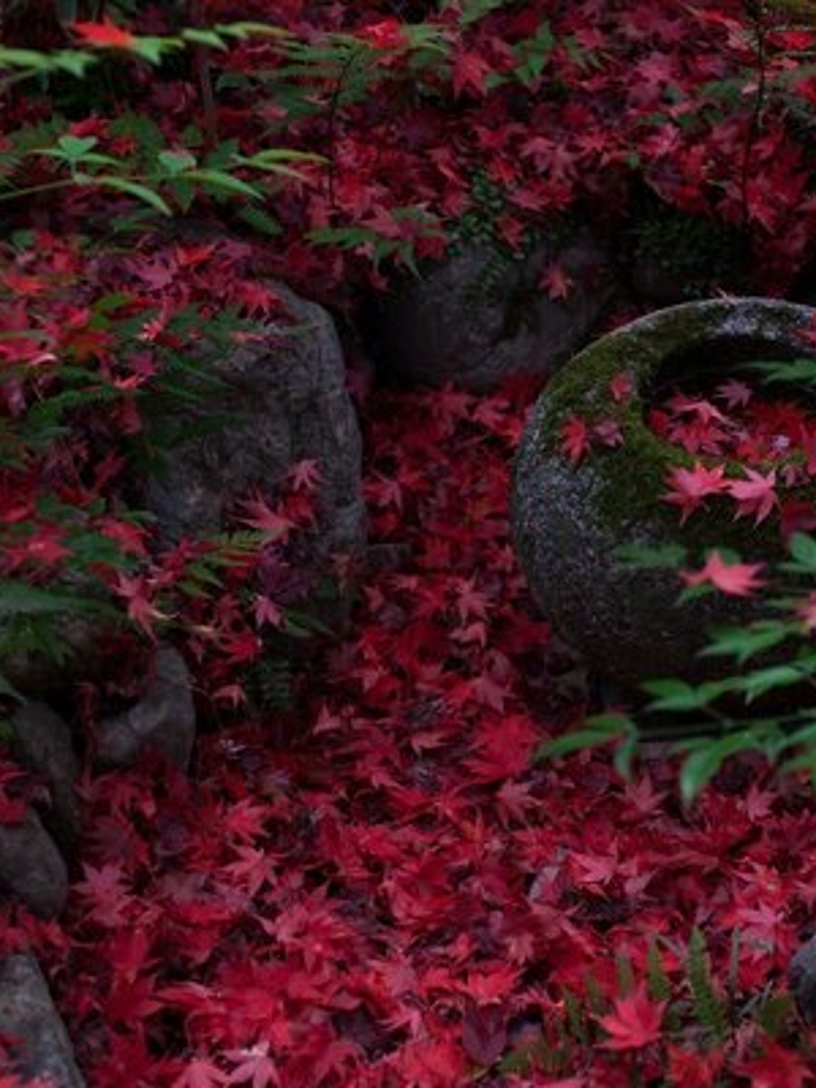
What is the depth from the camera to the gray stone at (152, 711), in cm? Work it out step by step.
Edges: (169, 646), (170, 766)
True size across the view ≈ 27.7 cm
Apparent size = √((170 - 169)² + (766 - 646)²) = 120 px
Focal length ≈ 1580 px
Depth = focal length · true size / apparent size = 1580 · 27.7 / 120 = 364.7 cm
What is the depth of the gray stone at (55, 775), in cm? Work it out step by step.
Edges: (12, 707), (76, 845)
True size across the view ≈ 32.3 cm
Apparent size = √((76 - 12)² + (845 - 707)²) = 152 px
Depth = focal length · true size / apparent size = 1580 · 32.3 / 152 = 335.7 cm
